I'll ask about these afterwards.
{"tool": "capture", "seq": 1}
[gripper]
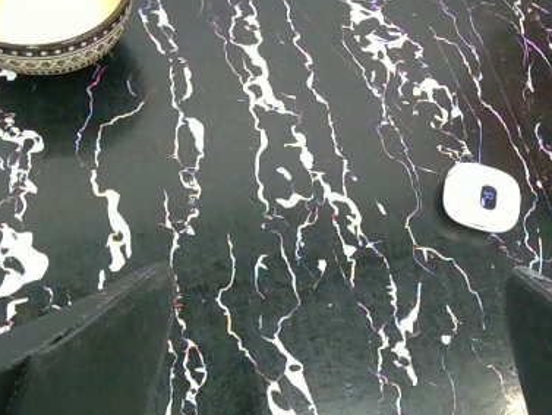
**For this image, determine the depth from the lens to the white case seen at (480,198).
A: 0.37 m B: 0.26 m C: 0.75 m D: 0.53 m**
A: 0.37 m

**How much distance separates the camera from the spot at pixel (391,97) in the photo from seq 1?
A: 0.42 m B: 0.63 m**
A: 0.42 m

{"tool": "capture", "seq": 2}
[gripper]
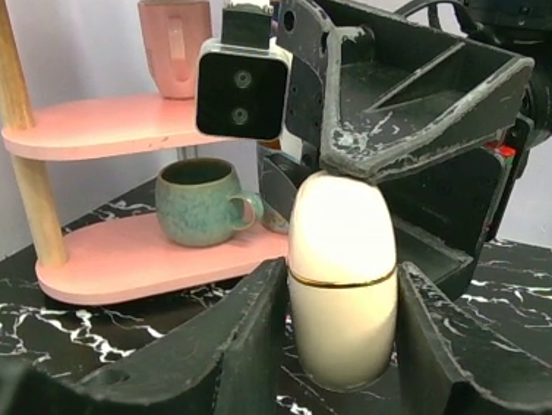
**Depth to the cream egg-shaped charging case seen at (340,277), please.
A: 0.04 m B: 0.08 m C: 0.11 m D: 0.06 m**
C: 0.11 m

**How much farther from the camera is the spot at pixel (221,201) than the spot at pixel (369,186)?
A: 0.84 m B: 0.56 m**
B: 0.56 m

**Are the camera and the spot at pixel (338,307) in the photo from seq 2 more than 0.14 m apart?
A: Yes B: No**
B: No

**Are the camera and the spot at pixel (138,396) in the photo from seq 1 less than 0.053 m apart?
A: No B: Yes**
A: No

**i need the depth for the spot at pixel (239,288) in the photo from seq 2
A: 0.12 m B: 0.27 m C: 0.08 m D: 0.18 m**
A: 0.12 m

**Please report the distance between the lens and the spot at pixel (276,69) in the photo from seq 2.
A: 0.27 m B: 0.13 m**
A: 0.27 m

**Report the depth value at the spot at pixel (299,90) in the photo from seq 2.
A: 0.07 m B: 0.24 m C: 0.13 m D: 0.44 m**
B: 0.24 m

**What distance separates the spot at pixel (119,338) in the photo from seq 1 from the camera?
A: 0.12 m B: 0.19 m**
A: 0.12 m

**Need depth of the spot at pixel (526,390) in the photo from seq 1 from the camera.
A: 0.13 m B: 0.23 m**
A: 0.13 m

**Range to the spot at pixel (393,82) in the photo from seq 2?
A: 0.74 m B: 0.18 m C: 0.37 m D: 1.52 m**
B: 0.18 m

